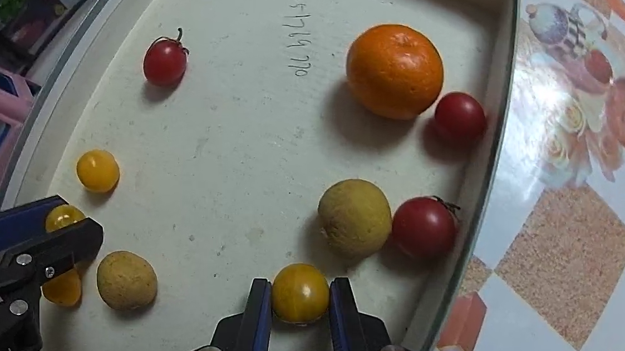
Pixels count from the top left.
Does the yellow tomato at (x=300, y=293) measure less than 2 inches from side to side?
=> Yep.
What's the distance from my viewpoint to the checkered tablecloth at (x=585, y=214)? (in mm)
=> 117
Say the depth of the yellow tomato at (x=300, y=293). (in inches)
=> 4.4
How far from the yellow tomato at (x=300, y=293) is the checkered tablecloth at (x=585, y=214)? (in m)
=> 0.135
